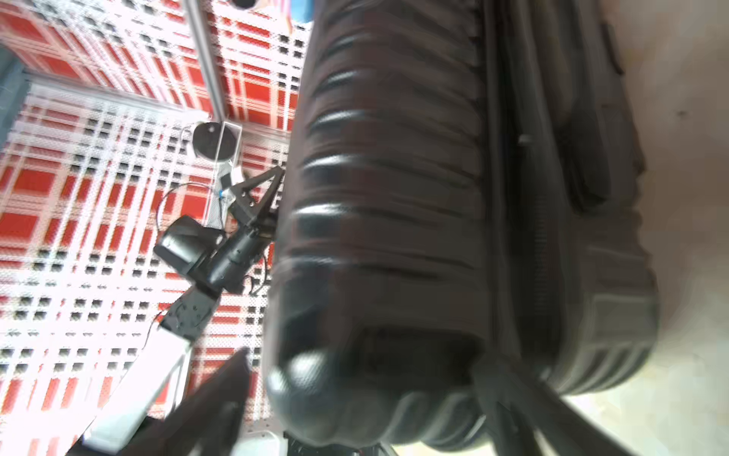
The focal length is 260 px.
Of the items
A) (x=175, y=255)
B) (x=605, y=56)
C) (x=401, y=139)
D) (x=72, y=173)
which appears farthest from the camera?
(x=72, y=173)

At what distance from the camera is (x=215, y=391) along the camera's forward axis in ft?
0.248

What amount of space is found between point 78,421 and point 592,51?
42.80 inches

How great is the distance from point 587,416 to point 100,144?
3.750ft

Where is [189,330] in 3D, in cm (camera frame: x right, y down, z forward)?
(-27.4, 15.3, 39.9)

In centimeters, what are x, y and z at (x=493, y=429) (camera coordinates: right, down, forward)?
(4.3, 6.4, 8.6)

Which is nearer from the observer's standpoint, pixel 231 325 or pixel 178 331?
pixel 178 331

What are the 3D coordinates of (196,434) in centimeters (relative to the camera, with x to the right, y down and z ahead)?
(-4.5, 5.2, 6.8)

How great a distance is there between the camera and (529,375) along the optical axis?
78 mm

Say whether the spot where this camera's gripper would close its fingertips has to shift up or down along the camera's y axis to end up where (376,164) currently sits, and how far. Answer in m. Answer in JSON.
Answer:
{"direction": "up", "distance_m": 0.073}

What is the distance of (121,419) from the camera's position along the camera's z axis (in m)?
0.387

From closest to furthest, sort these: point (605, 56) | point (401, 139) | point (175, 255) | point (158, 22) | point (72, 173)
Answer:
point (401, 139), point (605, 56), point (175, 255), point (158, 22), point (72, 173)

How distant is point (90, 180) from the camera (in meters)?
0.725

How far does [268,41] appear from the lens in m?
0.620

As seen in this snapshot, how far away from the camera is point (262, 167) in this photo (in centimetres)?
92.0

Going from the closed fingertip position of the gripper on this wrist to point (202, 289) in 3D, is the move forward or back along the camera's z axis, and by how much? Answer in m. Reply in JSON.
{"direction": "forward", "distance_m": 0.308}

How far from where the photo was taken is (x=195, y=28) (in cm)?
58.5

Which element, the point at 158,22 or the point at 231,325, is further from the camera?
the point at 231,325

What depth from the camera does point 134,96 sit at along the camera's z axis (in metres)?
0.795

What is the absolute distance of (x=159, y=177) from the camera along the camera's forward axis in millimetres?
787

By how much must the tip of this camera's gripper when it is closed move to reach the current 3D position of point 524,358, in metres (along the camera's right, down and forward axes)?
(0.066, 0.001, 0.011)

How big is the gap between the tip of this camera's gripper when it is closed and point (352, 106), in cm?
9.7

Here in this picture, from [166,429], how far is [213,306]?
15.73 inches

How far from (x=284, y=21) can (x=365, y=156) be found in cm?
64.6

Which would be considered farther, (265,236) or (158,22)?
(158,22)

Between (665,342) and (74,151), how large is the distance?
3.869 feet

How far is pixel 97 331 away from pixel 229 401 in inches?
35.33
